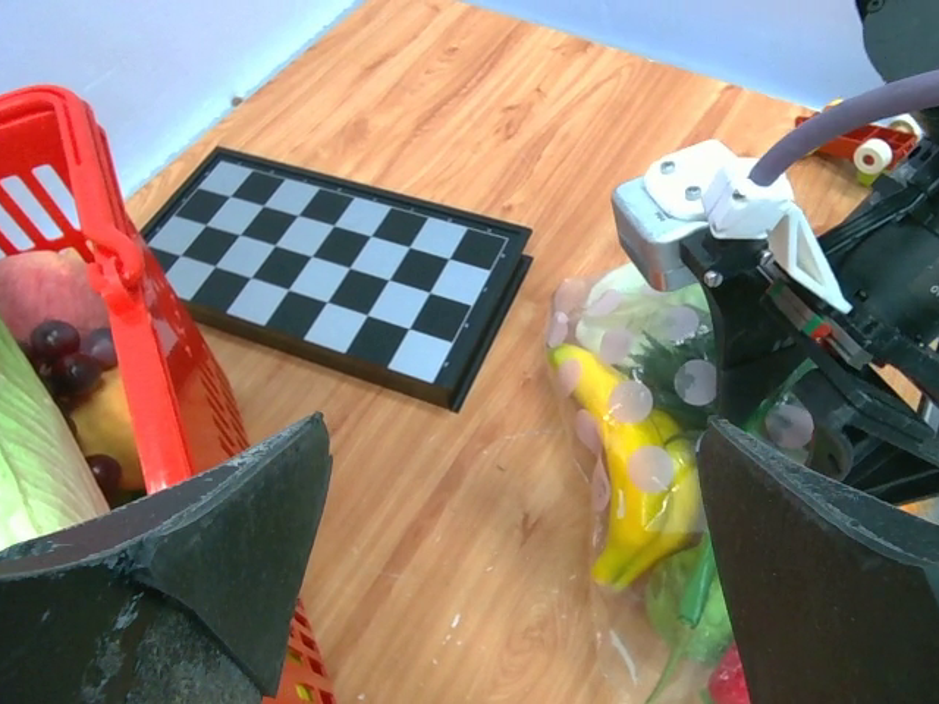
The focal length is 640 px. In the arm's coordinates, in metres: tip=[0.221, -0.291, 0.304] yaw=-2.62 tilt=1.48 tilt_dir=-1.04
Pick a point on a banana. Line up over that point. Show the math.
Banana: pixel (653, 517)
Spot straight below the gripper: (553, 645)
Error right in the image: about 0.059 m
Error up in the image: about 0.052 m
Image right, in the arm's axes = (cos(yaw), sin(yaw)) = (cos(-2.62), sin(-2.62)) = (-0.867, -0.498)
Image up, in the arm's axes = (-sin(yaw), cos(yaw)) = (0.498, -0.867)
Move = error right * image right + error up * image up = 0.059 * (-0.867, -0.498) + 0.052 * (0.498, -0.867) = (-0.025, -0.074) m
New position = tip + move = (0.221, -0.291) + (-0.025, -0.074) = (0.196, -0.365) m
Length of the move = sqrt((-0.025)^2 + (-0.074)^2) = 0.078 m
Lined up already (within 0.02 m)? 0.078 >= 0.02, so no
